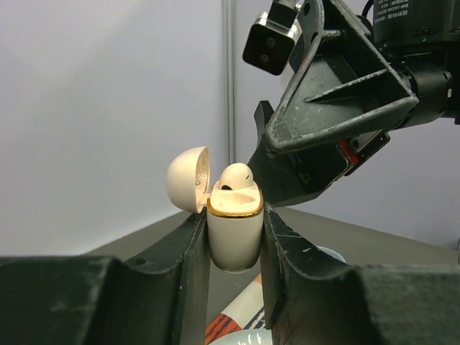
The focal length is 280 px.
> you're the gripper. is the pale peach charging case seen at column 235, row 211 less than 50 millimeters from your fingertips?
yes
> How far from the tips of my gripper is the pale peach earbud seen at column 237, row 175?
27 millimeters
